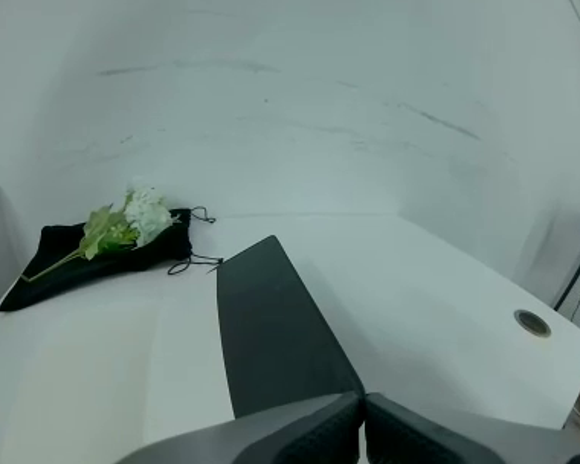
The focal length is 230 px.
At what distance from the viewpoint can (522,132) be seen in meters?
0.667

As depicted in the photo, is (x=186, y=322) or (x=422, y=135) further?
(x=422, y=135)

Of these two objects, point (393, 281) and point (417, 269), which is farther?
point (417, 269)

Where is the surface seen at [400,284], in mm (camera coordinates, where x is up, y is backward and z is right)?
(-74, -303, 159)

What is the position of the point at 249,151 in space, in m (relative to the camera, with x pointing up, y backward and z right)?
(0.169, -0.510, -0.088)

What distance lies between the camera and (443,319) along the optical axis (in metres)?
0.227

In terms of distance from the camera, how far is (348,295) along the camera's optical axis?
279 millimetres

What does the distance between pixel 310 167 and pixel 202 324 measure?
1.400 feet

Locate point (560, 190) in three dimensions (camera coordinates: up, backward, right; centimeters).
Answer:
(42.4, -91.5, 175.8)

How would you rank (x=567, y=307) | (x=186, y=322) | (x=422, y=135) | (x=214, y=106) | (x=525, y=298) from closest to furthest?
(x=186, y=322) < (x=525, y=298) < (x=214, y=106) < (x=422, y=135) < (x=567, y=307)

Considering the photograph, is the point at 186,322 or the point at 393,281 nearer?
the point at 186,322

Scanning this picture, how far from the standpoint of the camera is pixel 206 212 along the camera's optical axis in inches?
20.84

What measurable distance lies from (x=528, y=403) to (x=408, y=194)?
632 millimetres

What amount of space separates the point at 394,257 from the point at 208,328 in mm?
323

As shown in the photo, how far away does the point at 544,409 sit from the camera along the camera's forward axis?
0.088 m

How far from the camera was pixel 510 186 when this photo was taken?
0.768 m

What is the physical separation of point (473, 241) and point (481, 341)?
883 millimetres

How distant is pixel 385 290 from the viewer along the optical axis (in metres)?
0.289

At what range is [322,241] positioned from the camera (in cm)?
43.5

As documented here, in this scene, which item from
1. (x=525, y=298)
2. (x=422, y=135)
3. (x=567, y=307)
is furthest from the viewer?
(x=567, y=307)

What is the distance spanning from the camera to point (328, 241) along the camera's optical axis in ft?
1.432

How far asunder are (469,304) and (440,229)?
0.582m

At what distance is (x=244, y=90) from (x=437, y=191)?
62.3 centimetres
